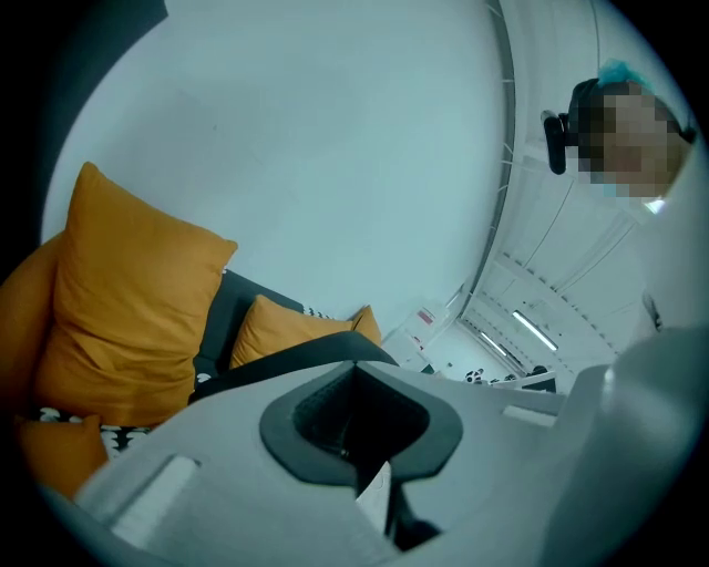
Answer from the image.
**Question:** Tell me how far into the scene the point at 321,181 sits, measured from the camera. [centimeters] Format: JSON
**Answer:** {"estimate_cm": 47.6}

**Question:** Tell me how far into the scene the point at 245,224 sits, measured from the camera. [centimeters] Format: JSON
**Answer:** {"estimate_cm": 41.6}

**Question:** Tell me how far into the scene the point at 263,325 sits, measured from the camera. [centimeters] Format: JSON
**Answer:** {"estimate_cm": 44.1}

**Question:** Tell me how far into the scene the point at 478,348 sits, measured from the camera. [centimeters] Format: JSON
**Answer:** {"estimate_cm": 492.4}

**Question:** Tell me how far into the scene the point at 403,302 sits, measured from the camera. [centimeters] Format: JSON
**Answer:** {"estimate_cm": 145.9}

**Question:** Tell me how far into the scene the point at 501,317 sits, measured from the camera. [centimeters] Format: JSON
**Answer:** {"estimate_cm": 338.7}

